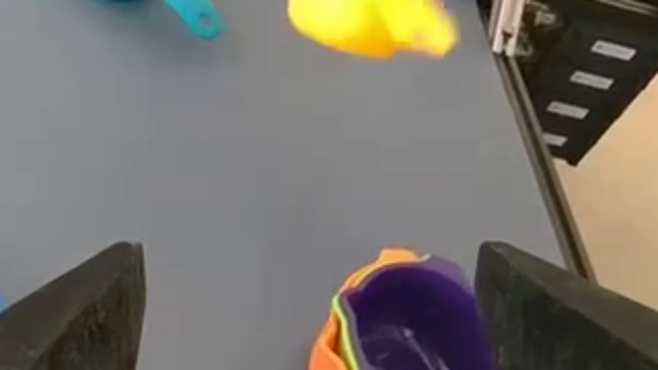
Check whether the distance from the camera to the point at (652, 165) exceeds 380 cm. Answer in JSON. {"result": false}
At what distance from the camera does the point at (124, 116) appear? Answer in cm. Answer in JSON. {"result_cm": 39.6}
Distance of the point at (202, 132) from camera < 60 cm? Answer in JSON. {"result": true}
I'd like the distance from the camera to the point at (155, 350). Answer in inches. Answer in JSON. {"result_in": 12.4}
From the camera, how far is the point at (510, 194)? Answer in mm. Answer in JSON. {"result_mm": 469}
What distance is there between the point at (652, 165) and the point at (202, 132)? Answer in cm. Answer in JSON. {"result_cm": 197.9}
